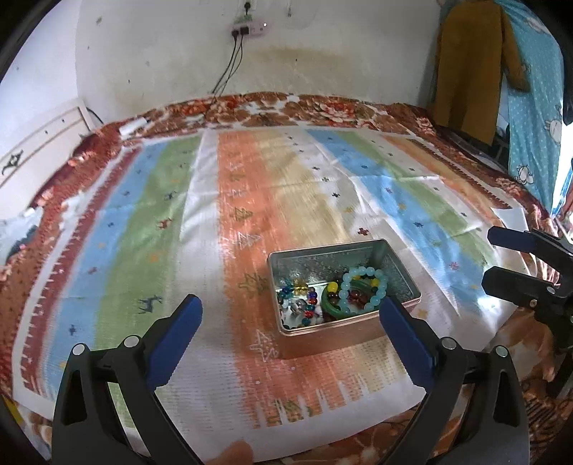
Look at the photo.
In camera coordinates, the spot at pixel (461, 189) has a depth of 55.1 cm.
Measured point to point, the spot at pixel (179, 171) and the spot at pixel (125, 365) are 53.4 cm apart.
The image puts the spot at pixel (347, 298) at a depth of 25.7 cm.
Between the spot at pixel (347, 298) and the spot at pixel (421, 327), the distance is 18.7 cm.
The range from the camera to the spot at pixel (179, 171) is 48.7 cm.
